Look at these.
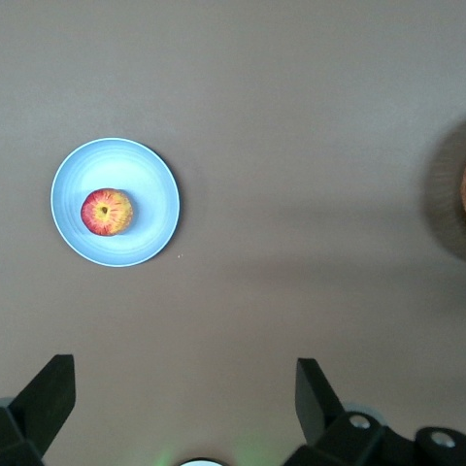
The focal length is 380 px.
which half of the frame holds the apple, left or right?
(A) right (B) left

B

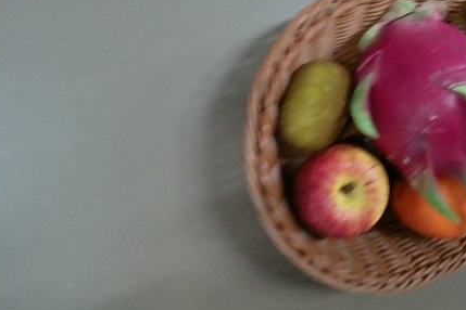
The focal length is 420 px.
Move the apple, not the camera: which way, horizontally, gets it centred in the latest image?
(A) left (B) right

A

